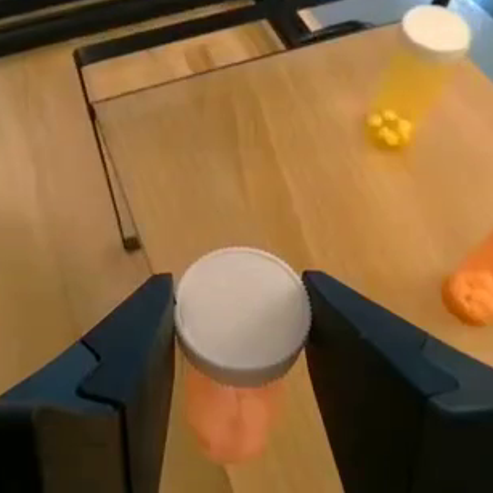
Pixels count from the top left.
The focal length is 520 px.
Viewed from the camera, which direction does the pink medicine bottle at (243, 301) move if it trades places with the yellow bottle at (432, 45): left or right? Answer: right
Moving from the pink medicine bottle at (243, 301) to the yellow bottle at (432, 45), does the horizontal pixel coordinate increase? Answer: yes
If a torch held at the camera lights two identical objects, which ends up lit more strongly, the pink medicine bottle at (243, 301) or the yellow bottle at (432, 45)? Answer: the pink medicine bottle
